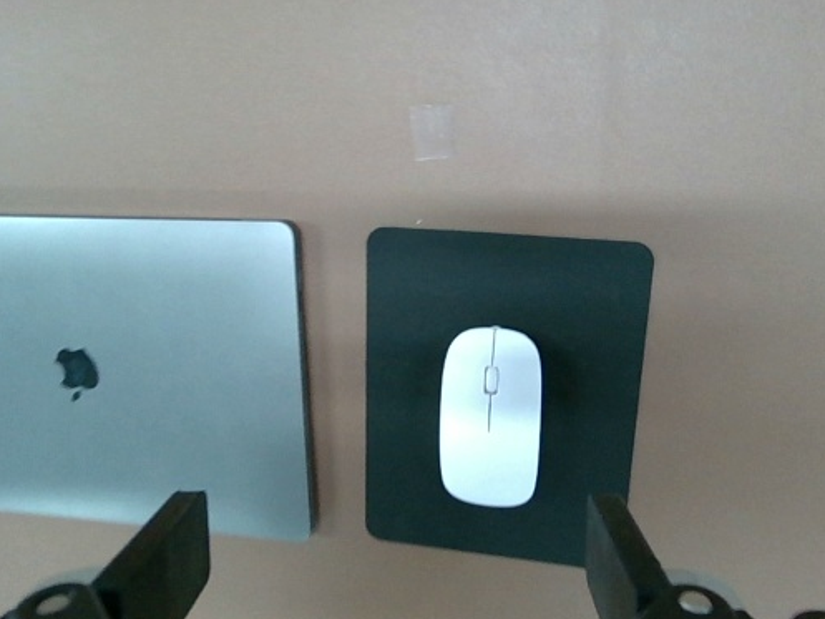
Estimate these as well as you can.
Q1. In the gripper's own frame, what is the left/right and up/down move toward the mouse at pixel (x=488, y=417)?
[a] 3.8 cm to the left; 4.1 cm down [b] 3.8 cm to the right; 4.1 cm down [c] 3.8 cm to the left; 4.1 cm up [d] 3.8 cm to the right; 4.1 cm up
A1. b

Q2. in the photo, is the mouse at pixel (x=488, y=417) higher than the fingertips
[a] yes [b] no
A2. a

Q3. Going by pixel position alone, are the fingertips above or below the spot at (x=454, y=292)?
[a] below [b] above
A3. a

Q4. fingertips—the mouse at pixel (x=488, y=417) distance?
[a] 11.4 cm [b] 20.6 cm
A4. b

